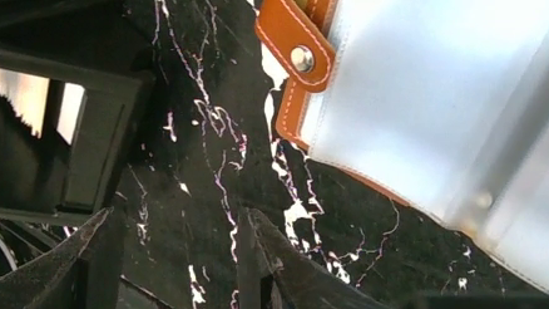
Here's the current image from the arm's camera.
### How far is the card holder at (504, 91) laterally from where the fingertips are?
In the left-right direction, the card holder at (504, 91) is displaced from the claw by 4 inches to the right.

### The card holder at (504, 91) — how far ahead of the fingertips along the approach axis?
The axial distance from the jaws to the card holder at (504, 91) is 1 inch.

